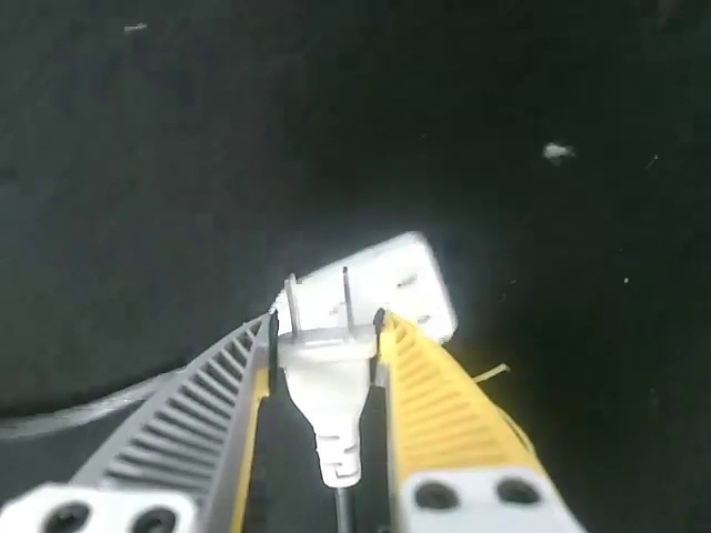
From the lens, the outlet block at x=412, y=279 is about 15.7 cm away.
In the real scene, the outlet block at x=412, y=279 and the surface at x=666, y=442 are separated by 11.2 cm, point to point.
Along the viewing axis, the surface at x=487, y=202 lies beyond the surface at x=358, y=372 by 4.0 cm.
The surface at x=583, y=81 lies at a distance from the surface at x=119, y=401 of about 18.8 cm.
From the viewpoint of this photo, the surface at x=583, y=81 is 15.9 cm away.
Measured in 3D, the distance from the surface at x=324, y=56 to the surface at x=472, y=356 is 11.1 cm.
